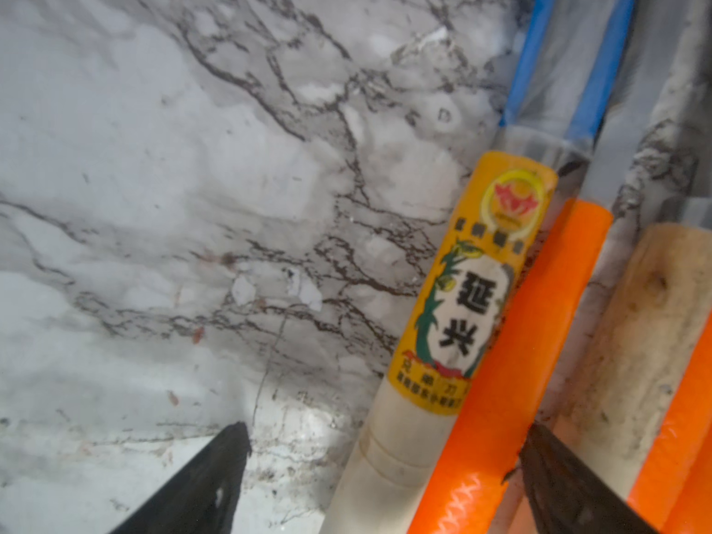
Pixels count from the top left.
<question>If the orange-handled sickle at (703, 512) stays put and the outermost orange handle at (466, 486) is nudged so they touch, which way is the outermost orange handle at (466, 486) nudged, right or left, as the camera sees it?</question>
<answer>right</answer>
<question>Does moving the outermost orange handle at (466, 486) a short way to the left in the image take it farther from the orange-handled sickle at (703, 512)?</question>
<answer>yes</answer>
